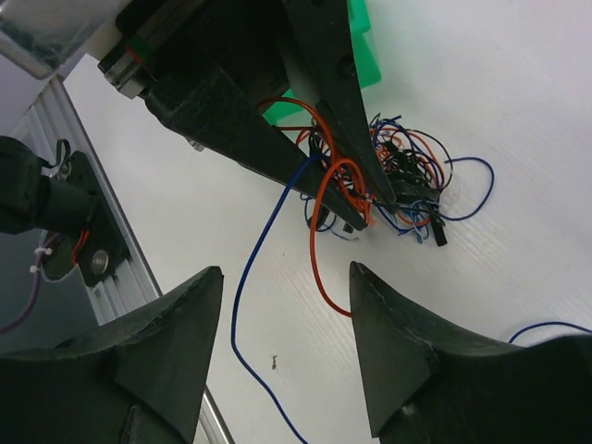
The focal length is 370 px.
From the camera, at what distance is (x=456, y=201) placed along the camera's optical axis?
0.271m

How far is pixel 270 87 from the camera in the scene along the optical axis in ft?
0.486

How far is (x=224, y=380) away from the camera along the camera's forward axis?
1.066ft

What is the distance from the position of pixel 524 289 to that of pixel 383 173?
0.150m

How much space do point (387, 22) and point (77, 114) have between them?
18.05 inches

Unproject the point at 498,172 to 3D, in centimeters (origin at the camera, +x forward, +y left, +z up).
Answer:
(26.2, -14.5, 3.8)

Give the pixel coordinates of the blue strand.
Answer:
(239,294)

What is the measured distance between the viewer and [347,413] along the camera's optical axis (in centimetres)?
27.1

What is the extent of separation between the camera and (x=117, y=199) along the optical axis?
45.2cm

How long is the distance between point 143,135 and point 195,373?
415 mm

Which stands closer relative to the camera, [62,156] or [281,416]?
[281,416]

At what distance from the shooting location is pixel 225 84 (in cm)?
10.1

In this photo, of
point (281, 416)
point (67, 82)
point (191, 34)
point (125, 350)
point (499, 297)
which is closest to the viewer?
point (125, 350)

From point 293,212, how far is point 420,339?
0.263 meters

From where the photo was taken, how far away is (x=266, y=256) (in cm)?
33.4

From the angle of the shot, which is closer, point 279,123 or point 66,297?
point 279,123

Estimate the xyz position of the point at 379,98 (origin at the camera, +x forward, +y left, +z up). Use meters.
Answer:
(0.319, -0.072, 0.110)

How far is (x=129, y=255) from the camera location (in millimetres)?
411
